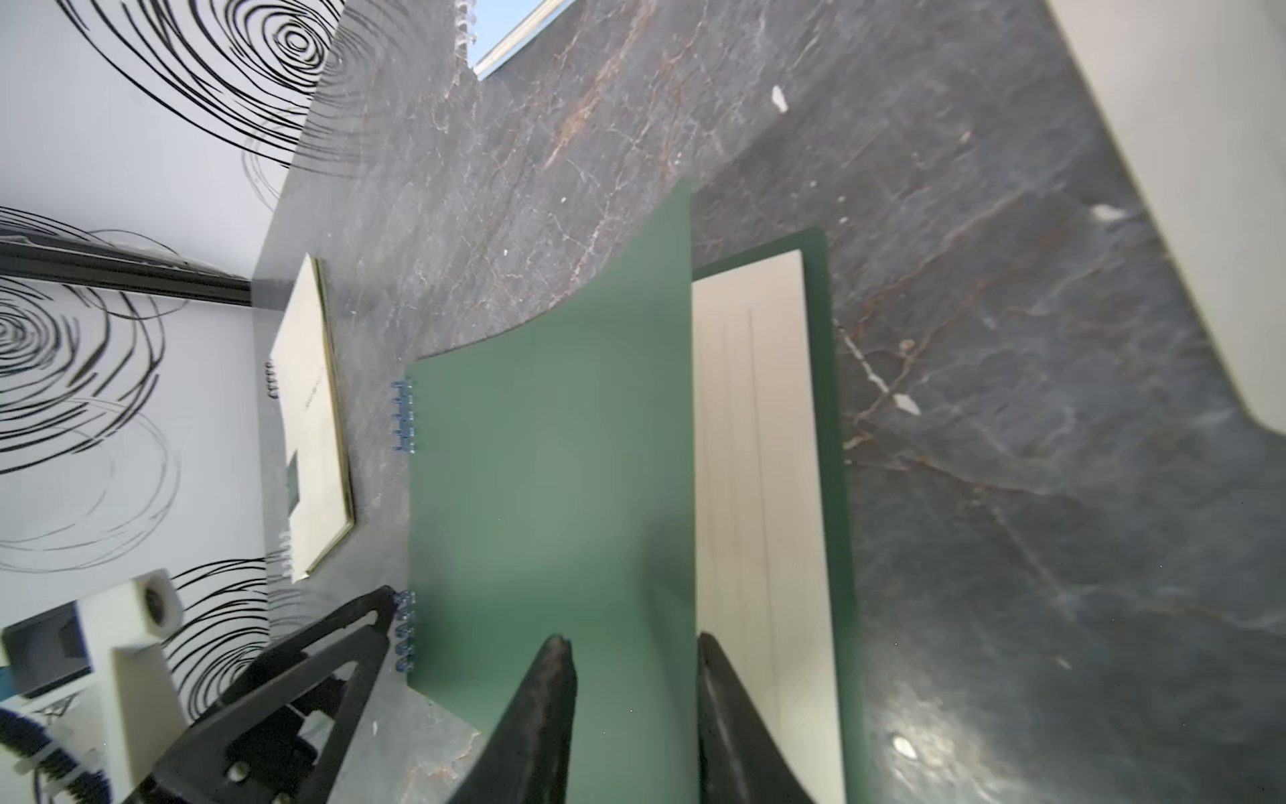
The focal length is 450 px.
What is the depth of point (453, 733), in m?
0.255
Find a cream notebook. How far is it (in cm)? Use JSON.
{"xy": [319, 498], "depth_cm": 41.6}
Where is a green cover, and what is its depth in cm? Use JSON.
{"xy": [806, 241], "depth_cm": 12.7}
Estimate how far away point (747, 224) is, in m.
0.139
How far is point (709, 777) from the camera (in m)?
0.071
